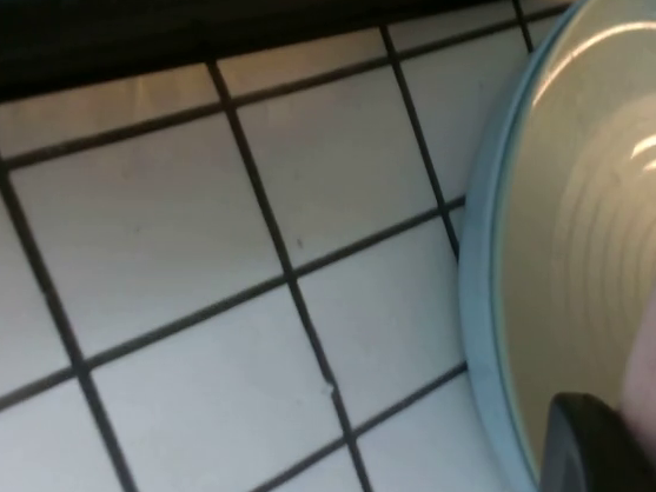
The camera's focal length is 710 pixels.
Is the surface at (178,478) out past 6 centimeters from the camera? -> yep
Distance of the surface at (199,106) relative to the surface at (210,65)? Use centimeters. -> Straight line: 1.0 centimeters.
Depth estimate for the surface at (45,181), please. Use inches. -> The camera is 5.4 inches from the surface at (45,181).
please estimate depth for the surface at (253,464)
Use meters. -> Around 0.151 meters.
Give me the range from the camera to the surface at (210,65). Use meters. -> 0.156 meters, roughly.
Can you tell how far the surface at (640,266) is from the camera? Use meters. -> That's 0.214 meters.
